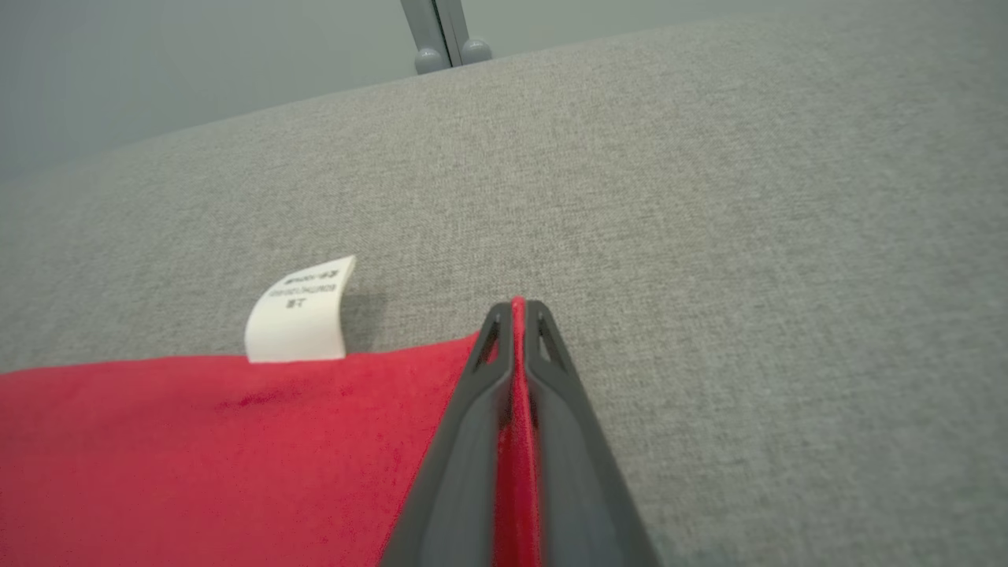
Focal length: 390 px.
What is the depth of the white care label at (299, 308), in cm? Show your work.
Actual size ≈ 2.7 cm
Edges: (299, 270), (301, 359)
Apparent size = √((301 − 299)² + (359 − 270)²) = 89 px
Distance from the camera = focal length × actual size / apparent size = 390 × 2.7 / 89 = 11.8 cm
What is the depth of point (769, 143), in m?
0.14
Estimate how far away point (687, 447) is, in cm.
8.9
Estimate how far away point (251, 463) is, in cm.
9.8
